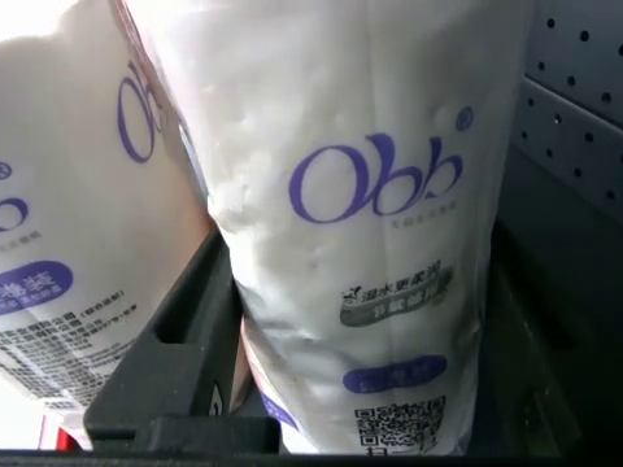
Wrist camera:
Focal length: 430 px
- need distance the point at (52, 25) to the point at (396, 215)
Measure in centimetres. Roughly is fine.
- 8 centimeters.
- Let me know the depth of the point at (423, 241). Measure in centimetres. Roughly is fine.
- 8 centimeters.
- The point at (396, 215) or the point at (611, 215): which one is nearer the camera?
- The point at (396, 215).
